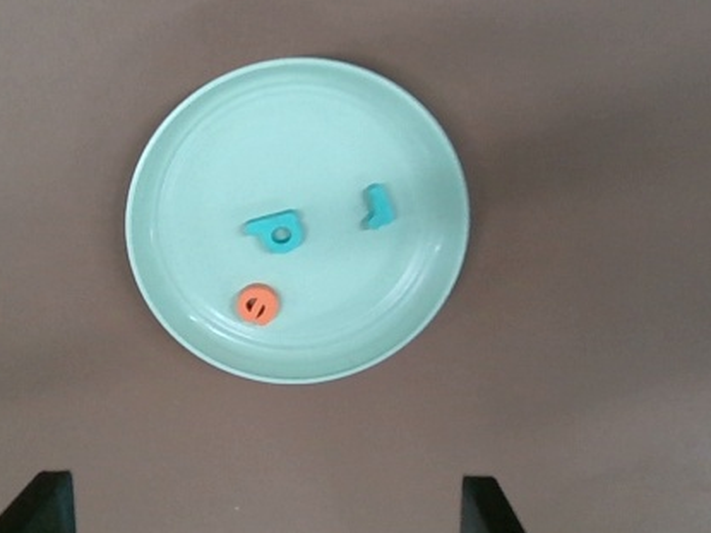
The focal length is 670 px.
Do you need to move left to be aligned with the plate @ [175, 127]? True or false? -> True
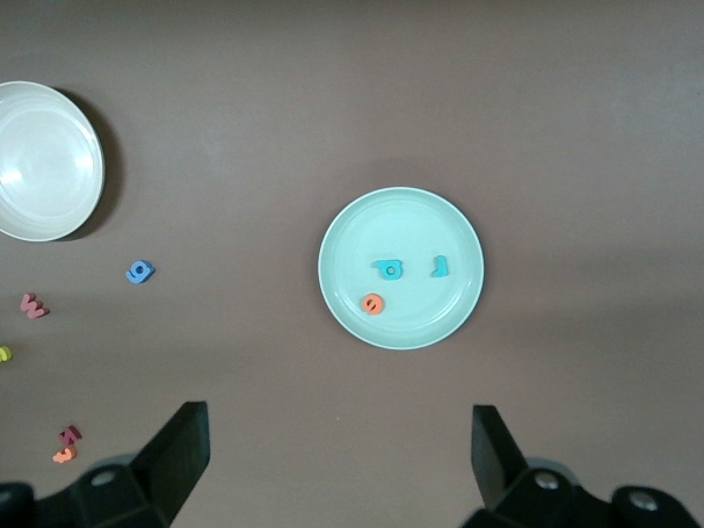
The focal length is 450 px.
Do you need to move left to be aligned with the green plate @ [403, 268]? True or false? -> False
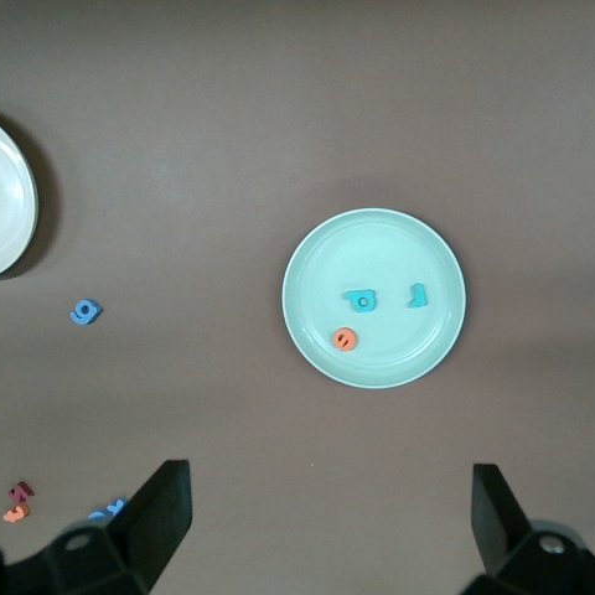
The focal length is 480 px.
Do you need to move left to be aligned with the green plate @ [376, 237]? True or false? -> False
